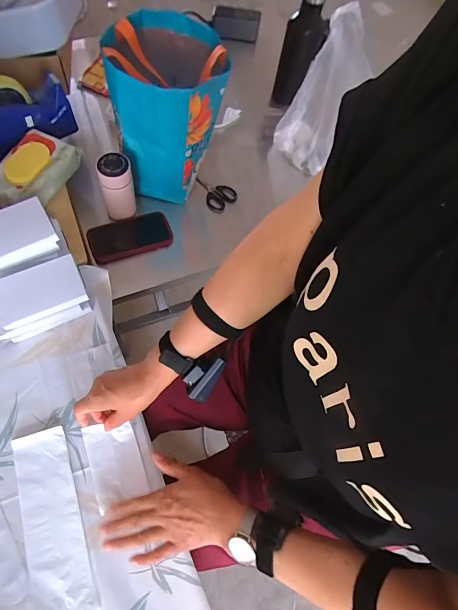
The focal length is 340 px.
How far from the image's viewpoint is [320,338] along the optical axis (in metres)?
0.295

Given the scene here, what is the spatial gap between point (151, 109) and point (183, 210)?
9.28 inches

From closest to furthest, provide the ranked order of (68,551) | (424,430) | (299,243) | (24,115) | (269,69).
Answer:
1. (424,430)
2. (299,243)
3. (68,551)
4. (24,115)
5. (269,69)

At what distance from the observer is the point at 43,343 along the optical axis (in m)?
0.548

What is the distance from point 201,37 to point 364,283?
0.697 meters

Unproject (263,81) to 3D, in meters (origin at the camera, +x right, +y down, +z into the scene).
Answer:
(0.104, -0.740, 1.235)

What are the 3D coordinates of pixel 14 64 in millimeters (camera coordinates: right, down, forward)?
(-474, -520, 739)

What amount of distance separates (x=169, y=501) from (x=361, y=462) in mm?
275

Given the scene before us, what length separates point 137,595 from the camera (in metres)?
0.422

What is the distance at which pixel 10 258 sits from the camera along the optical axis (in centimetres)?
54.1

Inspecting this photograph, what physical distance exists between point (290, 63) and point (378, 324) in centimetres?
90.6

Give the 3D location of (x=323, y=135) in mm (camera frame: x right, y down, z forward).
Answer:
(202, -372, 831)

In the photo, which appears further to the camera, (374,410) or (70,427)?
(70,427)

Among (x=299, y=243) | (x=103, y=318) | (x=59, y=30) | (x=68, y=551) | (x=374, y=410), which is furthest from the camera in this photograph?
(x=59, y=30)

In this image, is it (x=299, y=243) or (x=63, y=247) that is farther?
(x=63, y=247)

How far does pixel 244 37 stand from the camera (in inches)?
43.38

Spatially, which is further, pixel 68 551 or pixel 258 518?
pixel 68 551

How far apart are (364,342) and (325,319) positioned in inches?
1.59

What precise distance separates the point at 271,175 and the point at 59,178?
1.587ft

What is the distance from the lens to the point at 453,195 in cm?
20.5

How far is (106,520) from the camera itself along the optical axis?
42.9 centimetres

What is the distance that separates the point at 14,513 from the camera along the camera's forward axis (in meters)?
0.436

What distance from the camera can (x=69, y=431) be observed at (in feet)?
1.615
